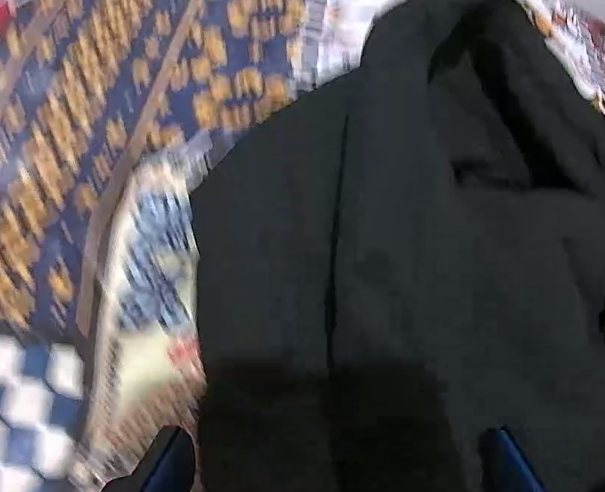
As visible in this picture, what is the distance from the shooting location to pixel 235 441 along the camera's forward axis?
4.64 inches

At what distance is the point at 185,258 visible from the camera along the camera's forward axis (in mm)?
149

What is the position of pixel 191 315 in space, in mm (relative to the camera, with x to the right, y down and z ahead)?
(-35, 22, 143)

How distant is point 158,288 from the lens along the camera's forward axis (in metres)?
0.143

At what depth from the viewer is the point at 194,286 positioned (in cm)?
14.5

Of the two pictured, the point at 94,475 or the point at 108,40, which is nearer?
the point at 94,475

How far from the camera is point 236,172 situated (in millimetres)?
151

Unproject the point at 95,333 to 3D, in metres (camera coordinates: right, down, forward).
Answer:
(-0.066, 0.026, 0.134)

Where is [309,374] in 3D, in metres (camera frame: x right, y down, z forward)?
(0.002, 0.033, 0.116)

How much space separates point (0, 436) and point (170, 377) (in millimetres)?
61

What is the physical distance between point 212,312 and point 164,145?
0.235ft

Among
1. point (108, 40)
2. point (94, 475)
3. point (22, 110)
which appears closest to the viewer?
point (94, 475)

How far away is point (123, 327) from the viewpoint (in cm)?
13.6

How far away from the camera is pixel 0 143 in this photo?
0.148m

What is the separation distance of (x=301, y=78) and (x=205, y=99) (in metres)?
0.041

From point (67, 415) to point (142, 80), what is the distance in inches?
5.28

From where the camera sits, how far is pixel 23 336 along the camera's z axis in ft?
0.419

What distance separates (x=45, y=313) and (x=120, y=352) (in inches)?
1.18

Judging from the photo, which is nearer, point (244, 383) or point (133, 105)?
point (244, 383)

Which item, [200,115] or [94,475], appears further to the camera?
[200,115]

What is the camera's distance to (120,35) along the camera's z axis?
0.184 meters

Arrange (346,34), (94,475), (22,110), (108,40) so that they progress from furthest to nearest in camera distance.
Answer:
(346,34) → (108,40) → (22,110) → (94,475)

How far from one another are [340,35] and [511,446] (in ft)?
0.612
